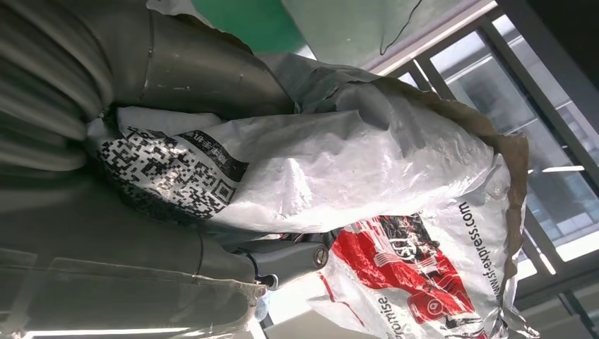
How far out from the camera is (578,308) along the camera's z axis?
2.226 metres

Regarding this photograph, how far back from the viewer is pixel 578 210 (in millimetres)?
2318

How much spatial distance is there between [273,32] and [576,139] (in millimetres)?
2827

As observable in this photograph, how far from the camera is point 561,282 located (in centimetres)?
228.5

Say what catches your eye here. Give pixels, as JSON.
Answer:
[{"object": "package", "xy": [368, 177]}]

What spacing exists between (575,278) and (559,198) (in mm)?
604

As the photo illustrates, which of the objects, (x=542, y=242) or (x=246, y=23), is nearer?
(x=246, y=23)

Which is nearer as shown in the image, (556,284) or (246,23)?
(246,23)

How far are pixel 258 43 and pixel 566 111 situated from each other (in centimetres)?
285.3

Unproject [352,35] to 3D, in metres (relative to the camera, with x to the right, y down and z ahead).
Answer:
(0.107, -0.272, 0.597)

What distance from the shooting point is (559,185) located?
2372mm

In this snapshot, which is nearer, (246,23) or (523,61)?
(246,23)

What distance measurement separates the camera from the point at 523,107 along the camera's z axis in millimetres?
2482

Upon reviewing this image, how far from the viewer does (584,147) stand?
230.3cm

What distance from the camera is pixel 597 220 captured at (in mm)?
2270

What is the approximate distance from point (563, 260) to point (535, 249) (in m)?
0.181

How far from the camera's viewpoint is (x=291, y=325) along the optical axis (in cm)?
285.2

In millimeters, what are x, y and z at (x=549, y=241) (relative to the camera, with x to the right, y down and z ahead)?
(1952, 532, 2339)
